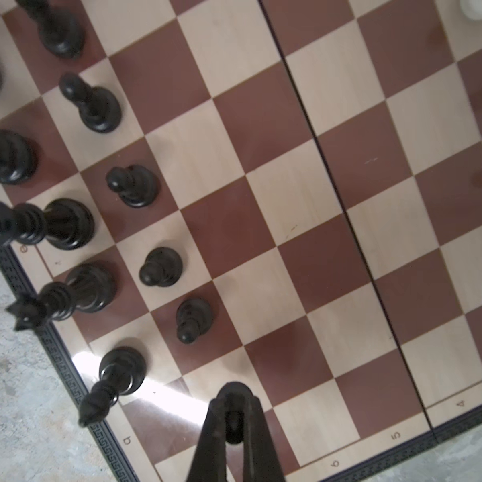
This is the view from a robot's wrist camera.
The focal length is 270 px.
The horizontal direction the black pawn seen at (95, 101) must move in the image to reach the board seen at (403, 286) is right.
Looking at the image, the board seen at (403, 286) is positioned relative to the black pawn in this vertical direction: down.
